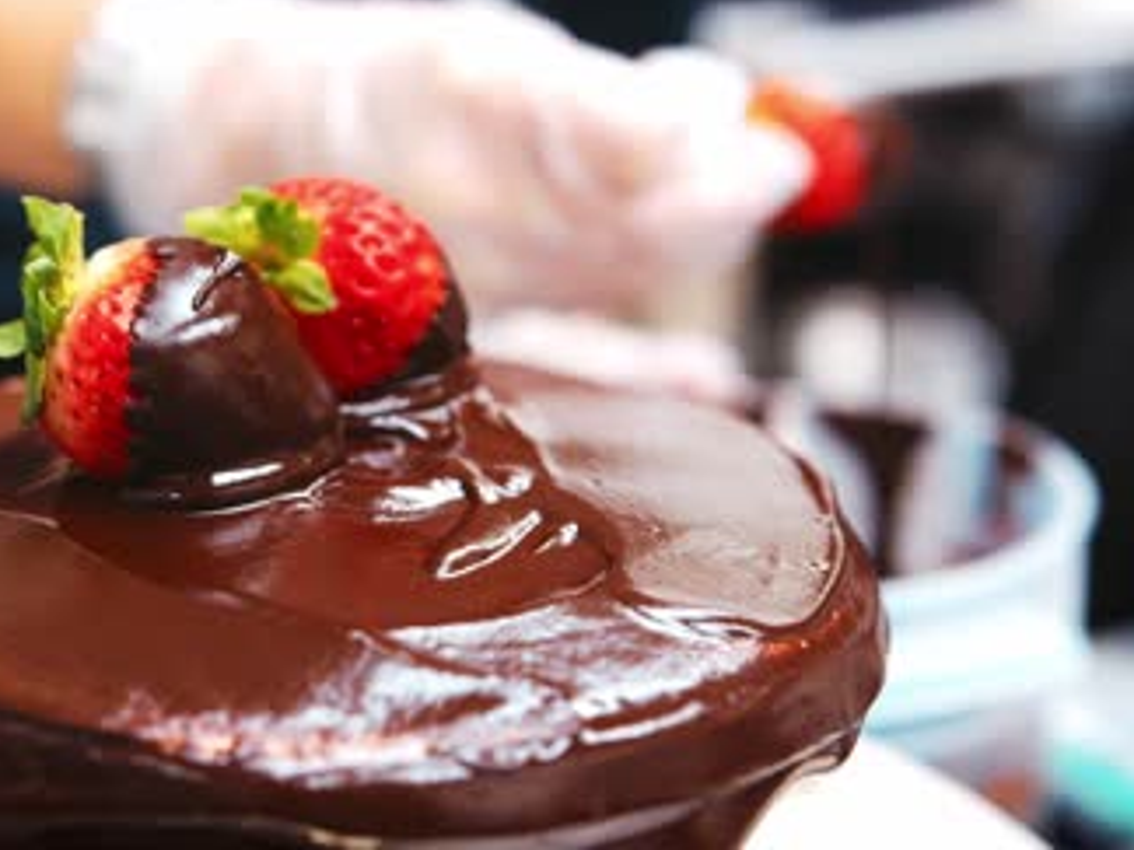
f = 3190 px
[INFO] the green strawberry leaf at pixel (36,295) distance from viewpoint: 49 cm
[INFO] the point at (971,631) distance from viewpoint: 66 cm
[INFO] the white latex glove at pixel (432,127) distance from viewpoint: 66 cm
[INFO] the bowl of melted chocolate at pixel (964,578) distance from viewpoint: 66 cm
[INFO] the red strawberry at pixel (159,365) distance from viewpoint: 48 cm
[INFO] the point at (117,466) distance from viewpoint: 49 cm
